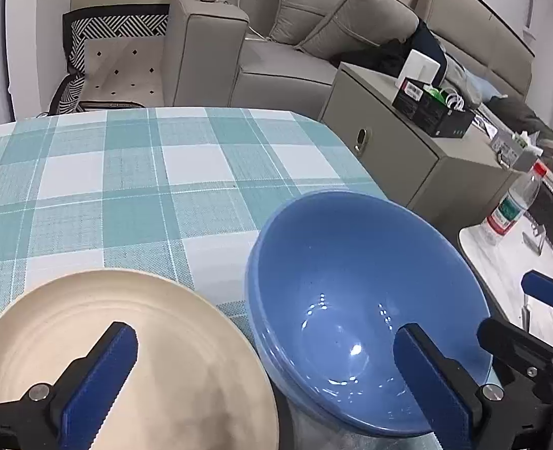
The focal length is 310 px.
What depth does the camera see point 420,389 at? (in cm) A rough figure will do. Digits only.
8
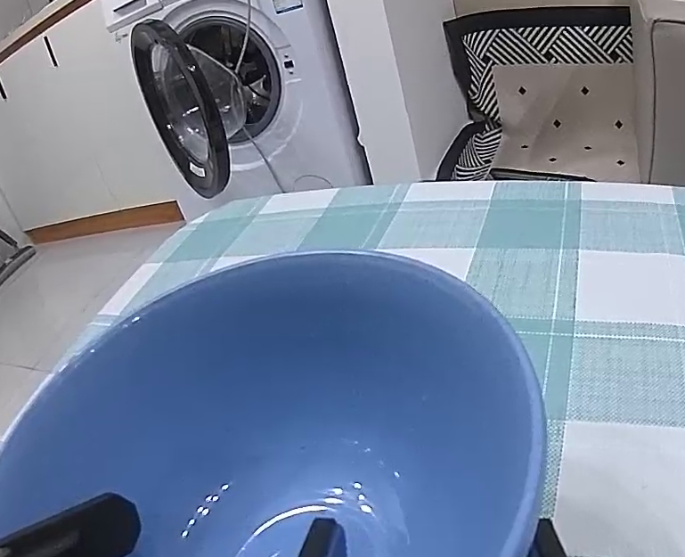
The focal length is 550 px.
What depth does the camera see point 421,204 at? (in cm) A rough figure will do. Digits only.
46
